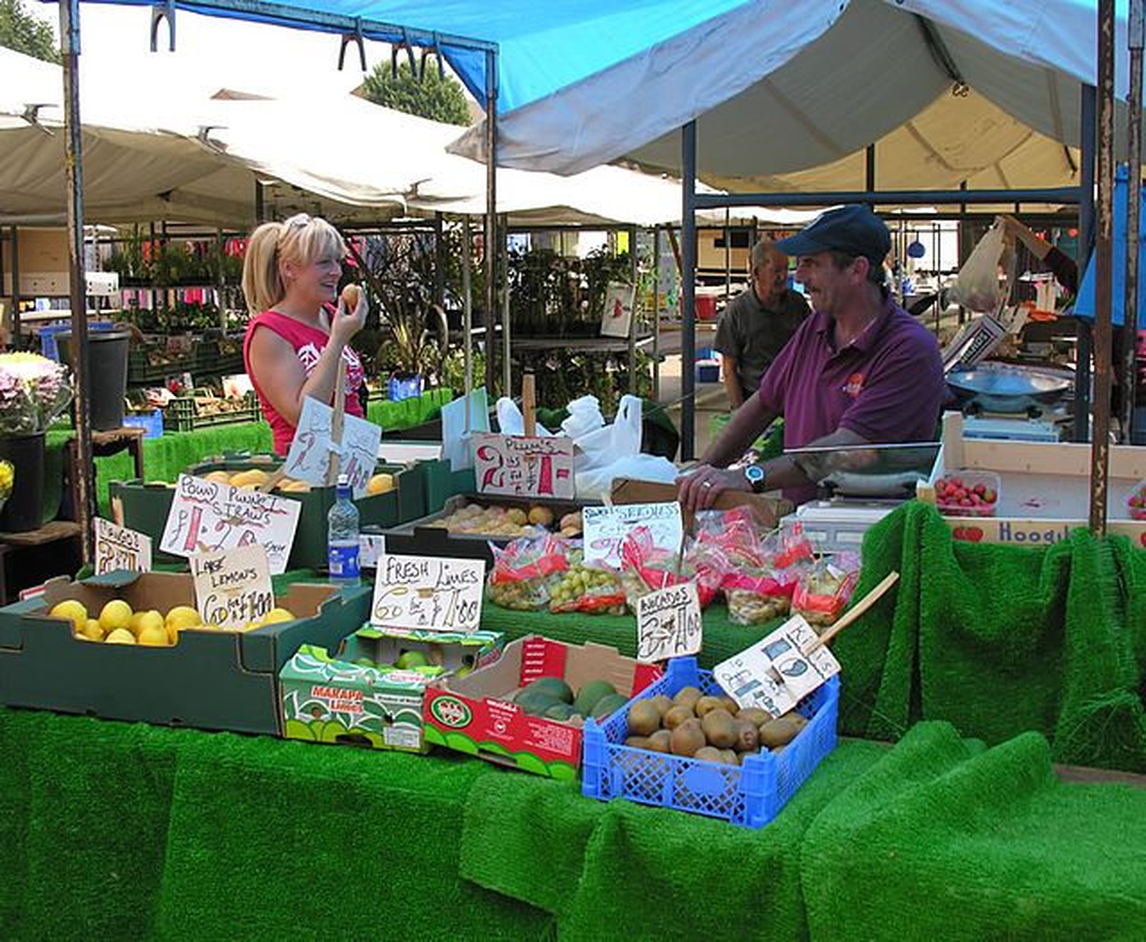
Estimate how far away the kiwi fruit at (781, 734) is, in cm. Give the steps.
Edges: (759, 739), (804, 722)
Actual span: about 8.3 cm
Span in pixels = sqrt((804 - 759)^2 + (739 - 722)^2) = 48 px
Focal length: about 1330 px
Distance from the camera = focal length * actual span / span in pixels = 1330 * 8.3 / 48 = 230.0 cm
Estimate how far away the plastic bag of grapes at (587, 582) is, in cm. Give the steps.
Edges: (550, 591), (625, 591)
Actual span: about 16.4 cm
Span in pixels = 625 - 550 = 75 px
Distance from the camera = focal length * actual span / span in pixels = 1330 * 16.4 / 75 = 290.8 cm
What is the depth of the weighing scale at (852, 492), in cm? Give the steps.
Edges: (783, 527), (939, 444)
Actual span: about 42.6 cm
Span in pixels = sqrt((939 - 783)^2 + (527 - 444)^2) = 177 px
Distance from the camera = focal length * actual span / span in pixels = 1330 * 42.6 / 177 = 320.1 cm
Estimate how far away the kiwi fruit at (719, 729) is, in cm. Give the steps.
Edges: (720, 709), (720, 748)
Actual span: about 6.7 cm
Span in pixels = 748 - 709 = 39 px
Distance from the camera = focal length * actual span / span in pixels = 1330 * 6.7 / 39 = 228.5 cm
